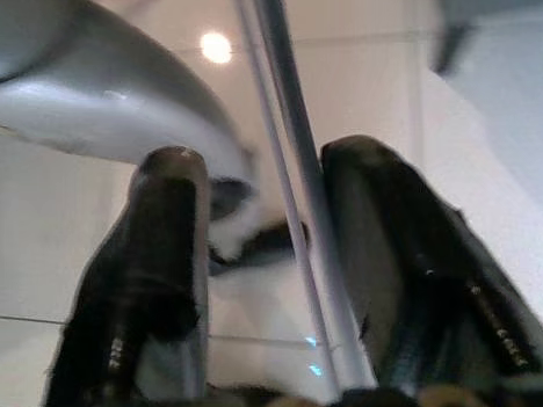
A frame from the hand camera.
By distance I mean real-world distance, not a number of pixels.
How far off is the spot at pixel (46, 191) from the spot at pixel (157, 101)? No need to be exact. Close to 0.67m.
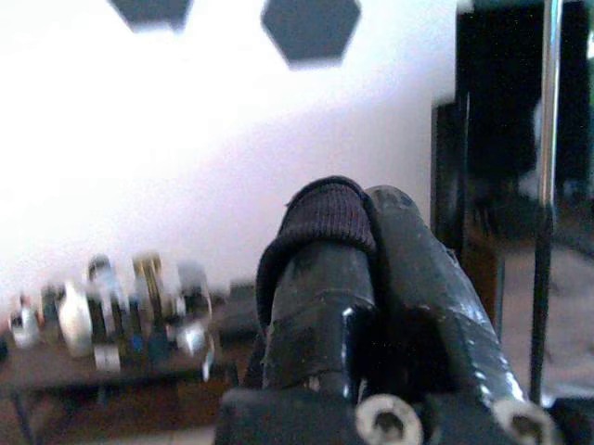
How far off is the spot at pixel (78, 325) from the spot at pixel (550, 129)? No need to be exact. Close to 1.09m.
